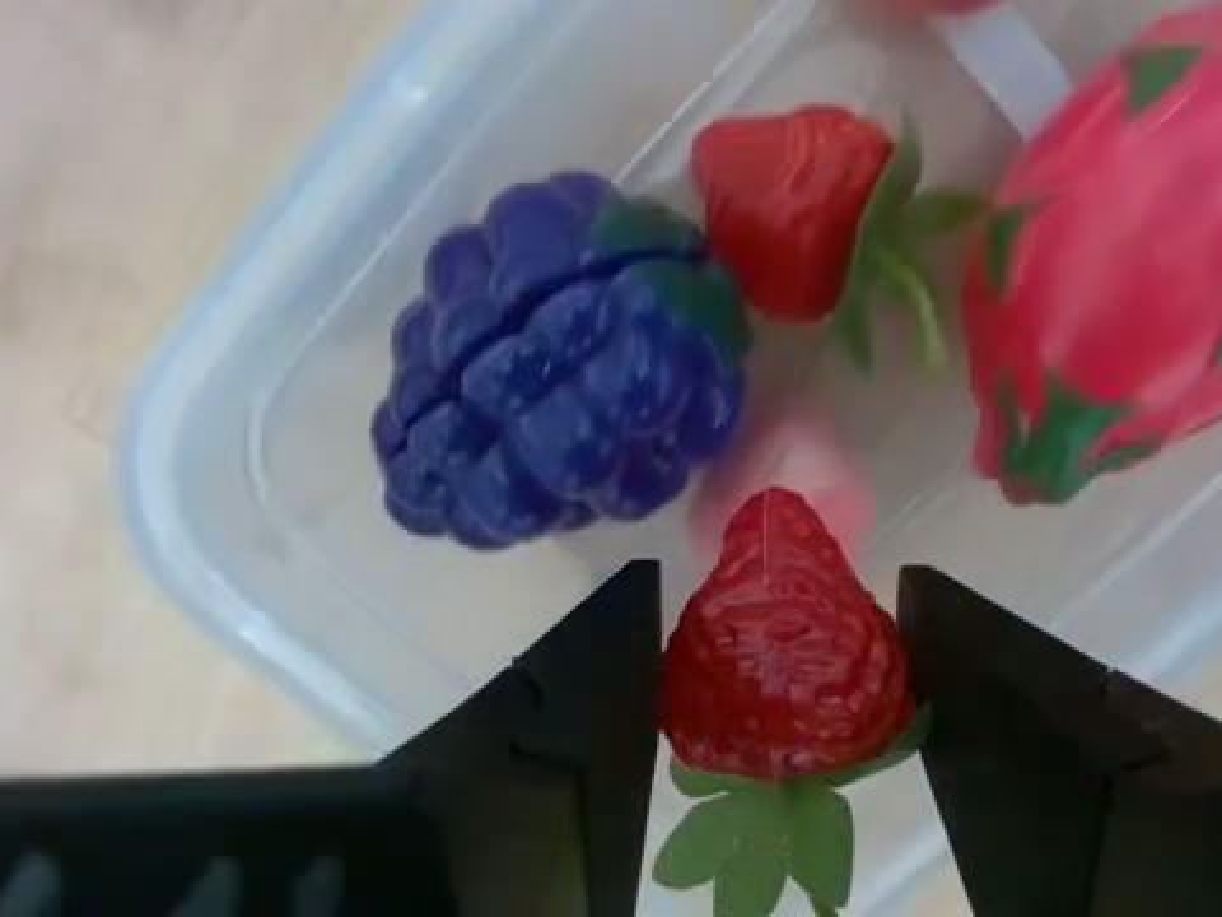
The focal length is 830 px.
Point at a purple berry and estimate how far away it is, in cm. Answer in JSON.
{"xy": [558, 357], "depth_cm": 10.2}
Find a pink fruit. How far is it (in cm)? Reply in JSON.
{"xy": [1164, 243], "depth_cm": 10.1}
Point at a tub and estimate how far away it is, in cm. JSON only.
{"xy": [222, 551], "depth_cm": 15.5}
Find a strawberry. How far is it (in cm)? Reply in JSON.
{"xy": [780, 645], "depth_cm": 9.2}
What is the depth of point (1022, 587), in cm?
16.5
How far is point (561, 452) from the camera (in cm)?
10.7
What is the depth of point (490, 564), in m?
0.158
